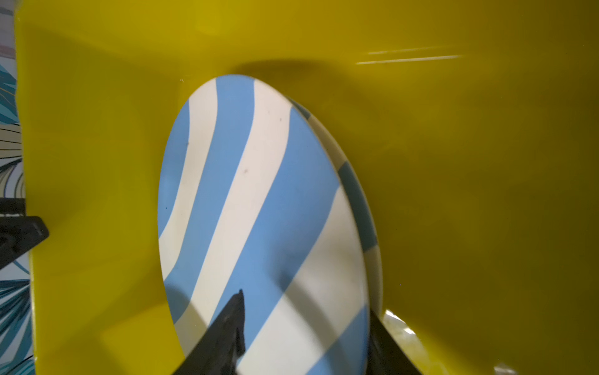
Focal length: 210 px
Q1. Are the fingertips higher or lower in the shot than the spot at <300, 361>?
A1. The fingertips are higher in the shot.

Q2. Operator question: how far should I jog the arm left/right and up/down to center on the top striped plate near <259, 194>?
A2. Shift 17 millimeters to the left and 34 millimeters up.

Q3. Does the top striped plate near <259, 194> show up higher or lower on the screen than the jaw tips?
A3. The top striped plate near <259, 194> is higher in the shot.

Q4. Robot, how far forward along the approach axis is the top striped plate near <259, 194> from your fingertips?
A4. 34 millimeters.

